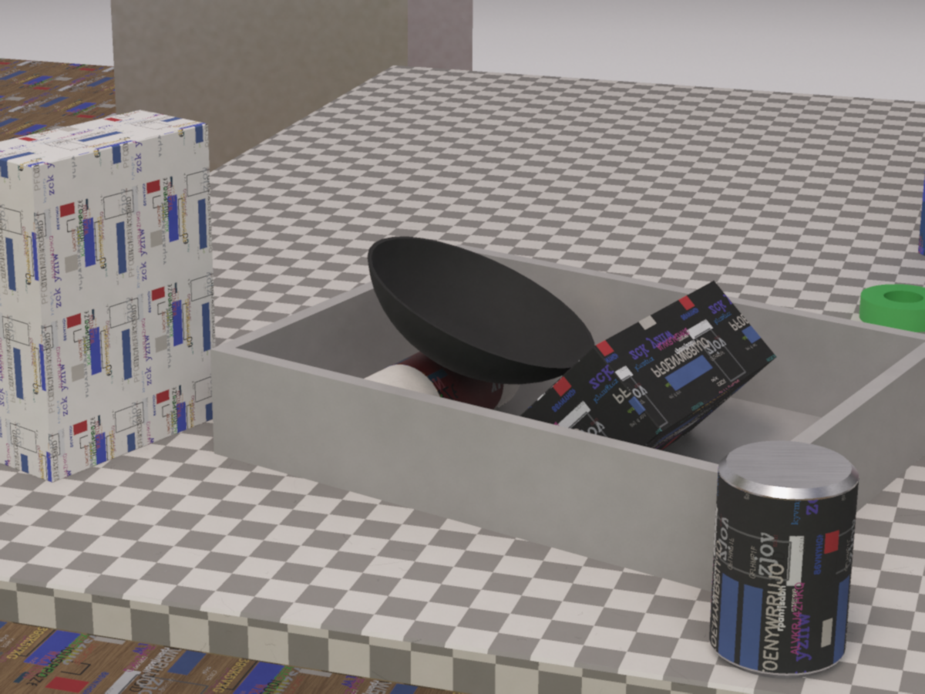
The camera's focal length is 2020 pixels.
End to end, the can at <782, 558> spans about 0.13 meters.
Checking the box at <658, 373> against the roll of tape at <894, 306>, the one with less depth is the box.
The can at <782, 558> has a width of 0.07 meters.
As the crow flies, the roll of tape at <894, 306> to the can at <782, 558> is 0.61 meters.
